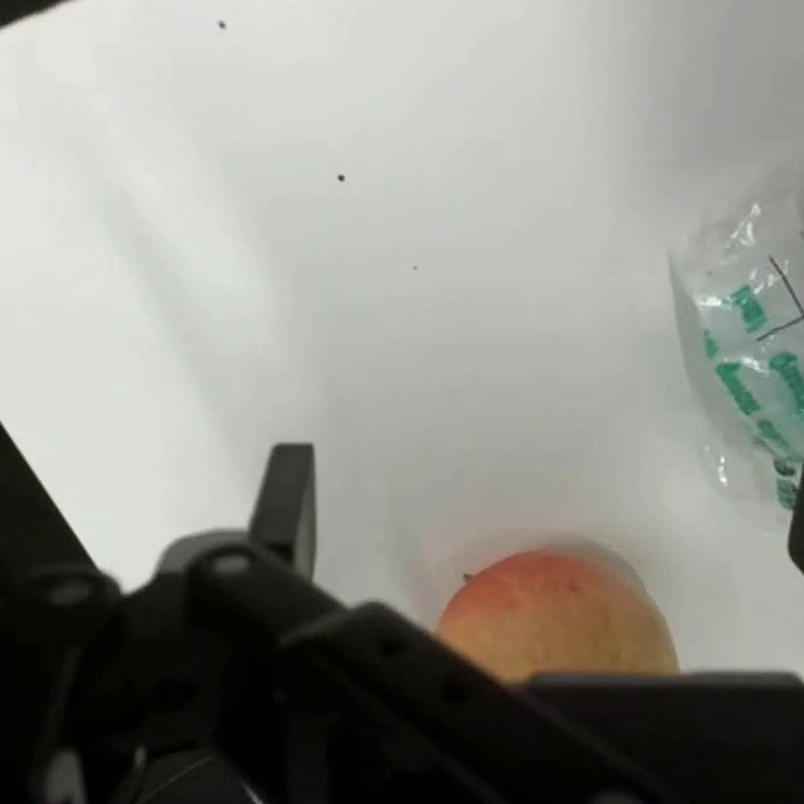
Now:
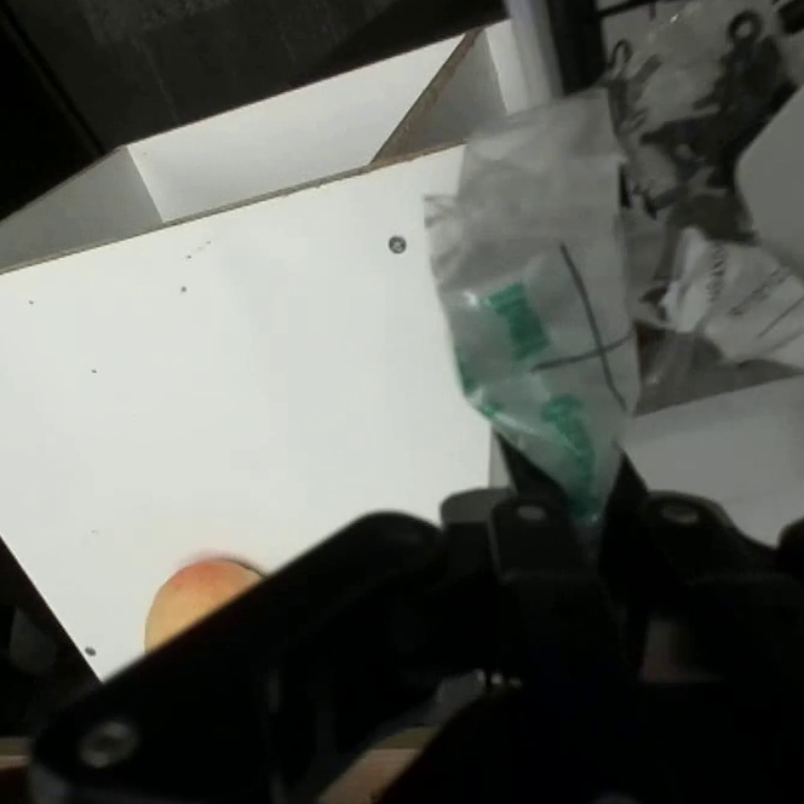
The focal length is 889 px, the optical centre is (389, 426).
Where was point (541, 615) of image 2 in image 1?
on the gripper
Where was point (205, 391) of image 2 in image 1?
[579, 203]
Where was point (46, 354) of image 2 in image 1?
[236, 157]
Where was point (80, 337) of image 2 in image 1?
[320, 105]
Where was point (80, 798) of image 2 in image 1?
on the gripper
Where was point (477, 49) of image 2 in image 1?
out of view
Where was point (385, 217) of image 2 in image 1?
out of view
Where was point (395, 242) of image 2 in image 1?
out of view
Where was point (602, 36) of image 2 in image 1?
out of view
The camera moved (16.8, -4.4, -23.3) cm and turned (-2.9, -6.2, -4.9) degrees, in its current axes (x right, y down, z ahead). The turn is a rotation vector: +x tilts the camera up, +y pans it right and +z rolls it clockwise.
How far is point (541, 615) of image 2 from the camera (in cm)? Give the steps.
Same point in image 1: it moves with the camera, so can't triangulate
Depth by eye ~ 9.6 cm
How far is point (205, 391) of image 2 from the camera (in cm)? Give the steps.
Same point in image 1: (579, 203)
Lens distortion: small
With the camera's turn undone = (579, 203) rotated by (2.9, 6.2, 4.9) degrees = (707, 169)
Parallax in x = 707 - 205 = 502 px
Pixels from centre = 707 - 389 = 318 px
Depth = (focal length * move right - pixels from centre * move ahead) / parallax = (889 * 16.8 - 318 * (-23.3)) / 502 = (14935.2 - (-7409.4)) / 502 = 22344.6 / 502 = 44.5 cm
